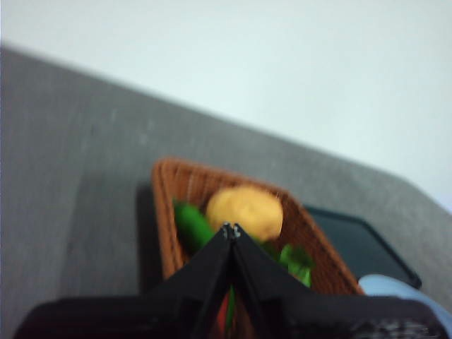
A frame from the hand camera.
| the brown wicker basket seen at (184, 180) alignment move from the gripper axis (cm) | left by 5.4 / down by 7.0 |
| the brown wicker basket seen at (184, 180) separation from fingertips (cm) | 24.5 |
